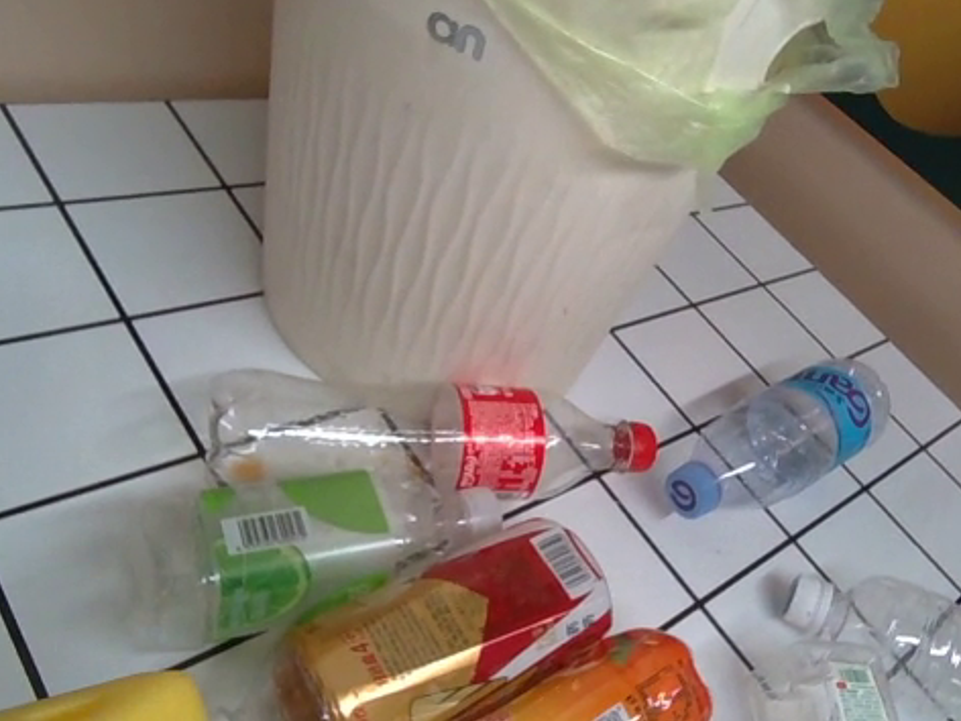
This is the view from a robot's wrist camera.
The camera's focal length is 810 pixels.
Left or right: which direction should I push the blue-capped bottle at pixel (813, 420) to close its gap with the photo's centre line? left
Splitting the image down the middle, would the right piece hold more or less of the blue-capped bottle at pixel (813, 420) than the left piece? more
